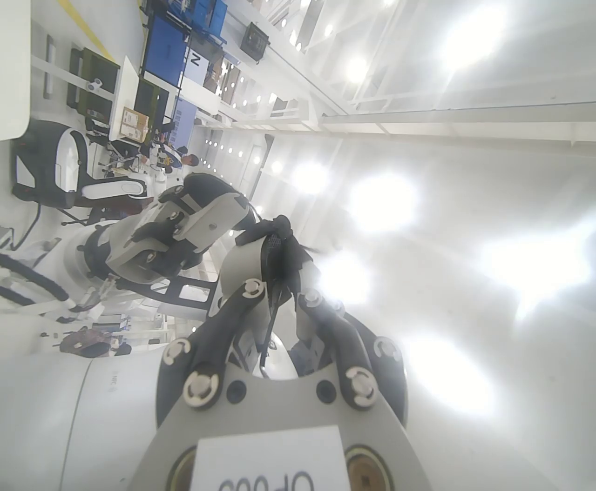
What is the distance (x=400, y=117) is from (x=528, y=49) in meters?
1.357

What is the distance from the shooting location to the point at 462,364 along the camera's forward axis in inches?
96.93

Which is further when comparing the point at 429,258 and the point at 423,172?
the point at 423,172

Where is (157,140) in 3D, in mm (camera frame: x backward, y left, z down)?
(-2353, 1463, -1171)

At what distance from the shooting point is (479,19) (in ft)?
8.849

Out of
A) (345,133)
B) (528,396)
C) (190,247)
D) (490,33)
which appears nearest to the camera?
(190,247)

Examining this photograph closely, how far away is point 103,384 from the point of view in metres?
0.350

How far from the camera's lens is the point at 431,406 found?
2.626m

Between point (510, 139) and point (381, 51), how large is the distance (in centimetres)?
286.3

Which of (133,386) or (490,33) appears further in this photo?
(490,33)

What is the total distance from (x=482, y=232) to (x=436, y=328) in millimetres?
1335

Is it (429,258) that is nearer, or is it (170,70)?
(429,258)

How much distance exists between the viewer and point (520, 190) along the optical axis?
233.2 cm

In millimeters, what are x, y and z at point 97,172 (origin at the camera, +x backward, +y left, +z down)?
(-3359, 3061, -1159)

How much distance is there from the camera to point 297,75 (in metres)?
4.983

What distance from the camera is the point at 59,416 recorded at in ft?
0.989

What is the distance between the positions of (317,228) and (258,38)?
4.222 metres

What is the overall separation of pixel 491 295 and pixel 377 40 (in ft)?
15.759

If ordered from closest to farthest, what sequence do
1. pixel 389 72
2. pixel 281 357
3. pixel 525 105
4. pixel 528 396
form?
pixel 281 357
pixel 528 396
pixel 525 105
pixel 389 72

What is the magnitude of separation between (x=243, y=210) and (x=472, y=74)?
422.2cm

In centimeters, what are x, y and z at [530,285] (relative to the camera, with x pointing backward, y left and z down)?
(-215.0, -252.1, 43.4)

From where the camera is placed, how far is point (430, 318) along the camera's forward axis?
2.797 meters

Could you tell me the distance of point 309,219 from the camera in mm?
4844
